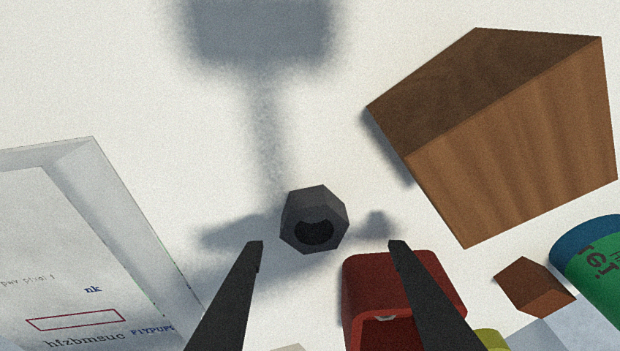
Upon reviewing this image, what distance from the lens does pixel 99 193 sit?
140 millimetres

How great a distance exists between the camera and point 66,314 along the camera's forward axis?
17.0 centimetres

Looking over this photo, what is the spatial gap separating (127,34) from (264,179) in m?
0.096

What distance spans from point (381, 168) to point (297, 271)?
0.111 meters

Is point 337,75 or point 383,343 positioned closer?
point 337,75

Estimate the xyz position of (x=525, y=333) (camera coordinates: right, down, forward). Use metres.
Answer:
(1.302, 0.954, 1.539)

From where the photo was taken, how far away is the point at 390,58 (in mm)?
125

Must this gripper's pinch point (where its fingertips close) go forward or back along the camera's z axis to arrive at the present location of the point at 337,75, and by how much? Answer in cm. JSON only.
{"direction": "back", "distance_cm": 1.9}

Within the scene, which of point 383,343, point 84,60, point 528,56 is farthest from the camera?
point 383,343

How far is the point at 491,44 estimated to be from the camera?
10.1 cm

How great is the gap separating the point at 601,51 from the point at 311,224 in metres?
0.151

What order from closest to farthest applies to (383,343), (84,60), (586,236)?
(84,60), (586,236), (383,343)

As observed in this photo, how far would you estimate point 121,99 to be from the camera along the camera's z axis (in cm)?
13.0

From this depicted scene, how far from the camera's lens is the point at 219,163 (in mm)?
152

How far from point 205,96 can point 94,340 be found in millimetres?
201

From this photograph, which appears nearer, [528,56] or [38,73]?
[528,56]

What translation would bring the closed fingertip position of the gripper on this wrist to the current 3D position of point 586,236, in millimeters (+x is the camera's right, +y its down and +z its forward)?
(192, 5, 38)

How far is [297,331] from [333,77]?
0.245m

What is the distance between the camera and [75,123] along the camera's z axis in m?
0.136

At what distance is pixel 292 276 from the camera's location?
21.1cm

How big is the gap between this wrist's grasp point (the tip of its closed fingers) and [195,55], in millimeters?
118

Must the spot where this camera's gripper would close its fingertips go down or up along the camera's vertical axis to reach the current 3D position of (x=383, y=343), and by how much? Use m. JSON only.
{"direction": "down", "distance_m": 0.111}

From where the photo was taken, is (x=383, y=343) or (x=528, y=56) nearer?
(x=528, y=56)

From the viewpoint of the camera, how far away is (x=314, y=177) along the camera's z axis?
160 millimetres

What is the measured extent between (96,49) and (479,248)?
0.273m

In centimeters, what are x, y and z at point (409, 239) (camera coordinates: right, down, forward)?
(7.6, 4.8, 19.3)

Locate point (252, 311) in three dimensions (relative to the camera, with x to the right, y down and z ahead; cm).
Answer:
(-5.4, 12.5, 23.6)
